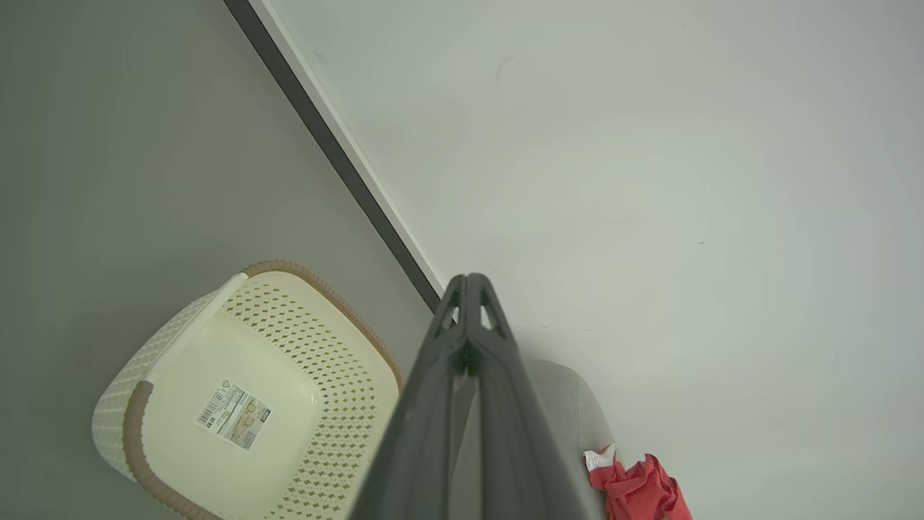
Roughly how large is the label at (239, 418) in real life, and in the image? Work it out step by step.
Physical size ≈ 7.9 cm
Opposite edges: (207, 399), (260, 430)
Size in pixels = √((260 − 207)² + (430 − 399)²) = 61 px
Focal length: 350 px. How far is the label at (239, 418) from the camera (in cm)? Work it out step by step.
Distance from the camera = focal length × physical size / size in pixels = 350 × 7.9 / 61 = 45.3 cm
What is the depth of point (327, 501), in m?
0.435
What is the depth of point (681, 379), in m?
0.856
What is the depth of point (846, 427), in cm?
85.7
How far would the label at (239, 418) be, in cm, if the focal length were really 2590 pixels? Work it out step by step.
Distance from the camera = focal length × physical size / size in pixels = 2590 × 7.9 / 61 = 335.4 cm
